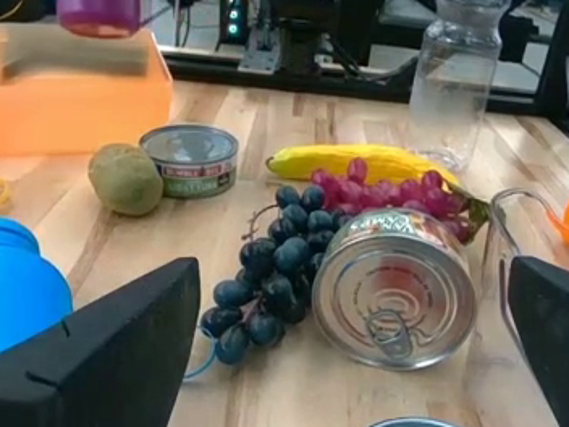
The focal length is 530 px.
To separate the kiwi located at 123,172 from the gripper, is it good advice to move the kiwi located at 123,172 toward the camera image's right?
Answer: no
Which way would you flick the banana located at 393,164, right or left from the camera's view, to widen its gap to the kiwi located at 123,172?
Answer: right
